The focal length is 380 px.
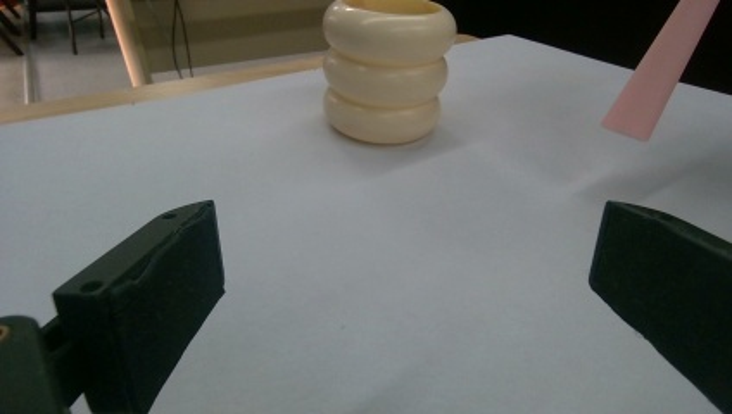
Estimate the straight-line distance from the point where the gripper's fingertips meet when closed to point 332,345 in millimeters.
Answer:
87

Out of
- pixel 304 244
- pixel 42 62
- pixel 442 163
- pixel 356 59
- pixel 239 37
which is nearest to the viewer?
pixel 304 244

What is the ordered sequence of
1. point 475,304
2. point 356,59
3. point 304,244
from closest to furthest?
point 475,304 < point 304,244 < point 356,59

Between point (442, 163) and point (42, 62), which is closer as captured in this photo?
point (442, 163)

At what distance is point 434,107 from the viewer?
313mm

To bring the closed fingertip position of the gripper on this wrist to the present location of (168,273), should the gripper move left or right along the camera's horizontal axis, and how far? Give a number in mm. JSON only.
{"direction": "left", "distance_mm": 47}

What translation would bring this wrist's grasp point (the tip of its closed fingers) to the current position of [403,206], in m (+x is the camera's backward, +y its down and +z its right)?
(-0.140, -0.003, 0.015)

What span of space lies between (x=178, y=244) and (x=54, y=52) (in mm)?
3281

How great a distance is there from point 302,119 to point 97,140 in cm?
16.5

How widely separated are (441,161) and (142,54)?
142.9 cm

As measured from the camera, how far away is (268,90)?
39.4cm

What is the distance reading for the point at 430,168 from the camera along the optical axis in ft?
0.957

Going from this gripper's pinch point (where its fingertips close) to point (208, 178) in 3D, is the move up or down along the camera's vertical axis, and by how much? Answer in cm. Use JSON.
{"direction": "up", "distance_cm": 2.2}

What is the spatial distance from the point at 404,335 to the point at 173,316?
12.4 centimetres

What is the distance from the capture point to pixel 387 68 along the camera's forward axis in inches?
10.80

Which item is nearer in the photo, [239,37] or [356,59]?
[356,59]

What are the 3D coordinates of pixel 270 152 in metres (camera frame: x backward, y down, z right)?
(-0.295, -0.043, -0.076)

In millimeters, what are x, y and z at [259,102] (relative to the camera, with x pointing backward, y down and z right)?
(-369, -104, -105)

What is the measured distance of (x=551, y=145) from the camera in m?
0.335

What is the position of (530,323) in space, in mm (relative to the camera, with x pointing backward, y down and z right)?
(-185, 57, 81)

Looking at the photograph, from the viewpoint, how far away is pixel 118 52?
2487mm

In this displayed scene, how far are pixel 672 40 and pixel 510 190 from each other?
0.140m

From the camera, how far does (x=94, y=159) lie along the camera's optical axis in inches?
10.73

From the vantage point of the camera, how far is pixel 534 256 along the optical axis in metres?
0.222

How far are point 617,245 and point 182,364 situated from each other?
164mm

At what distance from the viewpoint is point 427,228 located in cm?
23.5

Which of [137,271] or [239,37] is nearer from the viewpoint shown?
[137,271]
